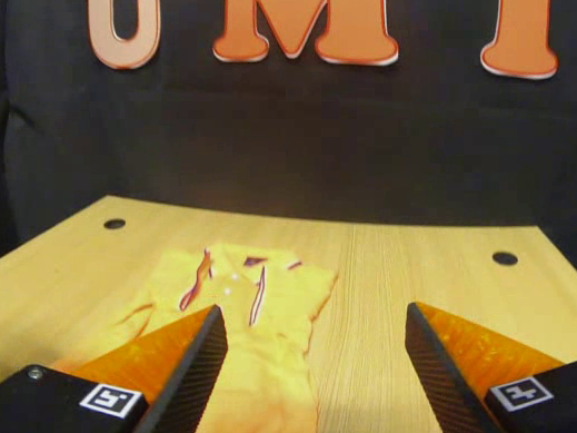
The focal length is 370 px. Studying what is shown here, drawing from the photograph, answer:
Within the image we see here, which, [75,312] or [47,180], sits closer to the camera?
[75,312]

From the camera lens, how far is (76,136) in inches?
31.95

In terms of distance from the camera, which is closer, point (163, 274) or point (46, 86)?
point (163, 274)

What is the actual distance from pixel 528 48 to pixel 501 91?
11.0cm

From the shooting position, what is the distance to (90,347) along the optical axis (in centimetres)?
37.9

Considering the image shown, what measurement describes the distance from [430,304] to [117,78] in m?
0.817

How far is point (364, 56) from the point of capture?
1.837 feet

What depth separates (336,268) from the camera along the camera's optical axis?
600 mm

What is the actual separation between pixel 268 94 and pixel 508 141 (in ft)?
1.606

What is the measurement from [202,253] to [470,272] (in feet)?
1.571

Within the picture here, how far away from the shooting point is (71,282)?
1.731ft

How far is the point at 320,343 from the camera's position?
1.422 feet

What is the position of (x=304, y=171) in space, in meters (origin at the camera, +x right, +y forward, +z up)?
(0.032, 0.734, 0.104)

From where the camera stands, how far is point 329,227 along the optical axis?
0.751 meters

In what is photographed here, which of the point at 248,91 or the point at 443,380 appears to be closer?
the point at 443,380

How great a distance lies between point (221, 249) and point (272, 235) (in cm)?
12.4

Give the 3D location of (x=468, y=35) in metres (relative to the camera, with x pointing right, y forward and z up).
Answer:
(0.317, 0.487, 0.346)

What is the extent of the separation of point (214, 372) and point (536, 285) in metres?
0.561

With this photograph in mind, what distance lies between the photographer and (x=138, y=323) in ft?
1.425

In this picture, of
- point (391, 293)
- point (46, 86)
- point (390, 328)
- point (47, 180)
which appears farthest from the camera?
point (47, 180)

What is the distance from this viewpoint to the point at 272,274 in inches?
22.74

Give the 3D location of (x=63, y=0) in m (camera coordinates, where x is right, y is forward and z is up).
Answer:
(-0.577, 0.593, 0.563)

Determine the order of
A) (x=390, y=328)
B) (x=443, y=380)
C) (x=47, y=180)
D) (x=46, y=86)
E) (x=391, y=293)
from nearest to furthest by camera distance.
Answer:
(x=443, y=380) < (x=390, y=328) < (x=391, y=293) < (x=46, y=86) < (x=47, y=180)
